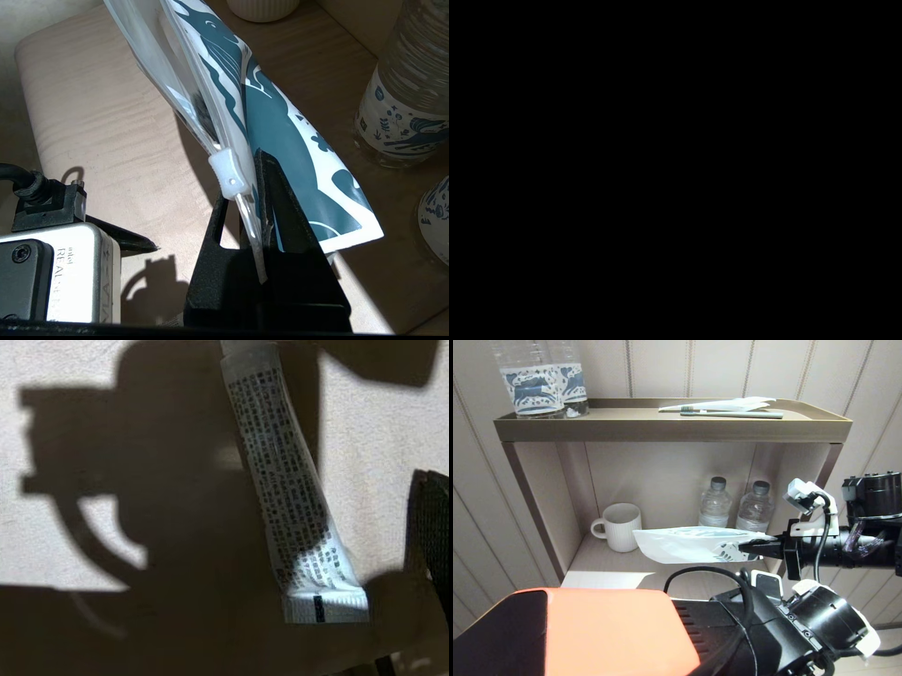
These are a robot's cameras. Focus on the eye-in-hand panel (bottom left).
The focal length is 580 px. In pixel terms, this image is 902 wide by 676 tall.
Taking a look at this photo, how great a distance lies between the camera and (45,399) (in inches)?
4.83

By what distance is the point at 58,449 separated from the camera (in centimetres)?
12.4

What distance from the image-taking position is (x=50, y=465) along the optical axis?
0.124 meters

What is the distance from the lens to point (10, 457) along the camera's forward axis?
122 millimetres

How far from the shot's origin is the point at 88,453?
0.127 m

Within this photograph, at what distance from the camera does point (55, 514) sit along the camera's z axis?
0.416 feet

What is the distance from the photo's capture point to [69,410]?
12.4 cm
